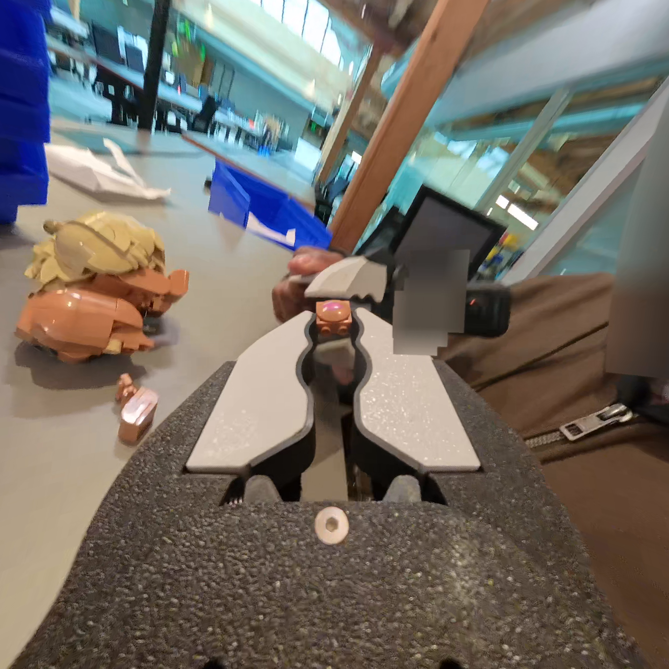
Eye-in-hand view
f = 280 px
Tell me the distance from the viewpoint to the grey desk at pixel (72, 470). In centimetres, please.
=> It's roughly 13.5 centimetres from the lens.
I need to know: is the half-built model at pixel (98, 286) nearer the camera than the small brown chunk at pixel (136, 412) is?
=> No.
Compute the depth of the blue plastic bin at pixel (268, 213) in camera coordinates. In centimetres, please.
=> Approximately 82.9 centimetres.
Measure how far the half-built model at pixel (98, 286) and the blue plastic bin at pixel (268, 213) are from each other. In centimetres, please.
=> They're about 72.5 centimetres apart.
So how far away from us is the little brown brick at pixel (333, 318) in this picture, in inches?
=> 5.0 inches.
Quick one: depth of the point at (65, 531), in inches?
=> Its depth is about 4.6 inches.
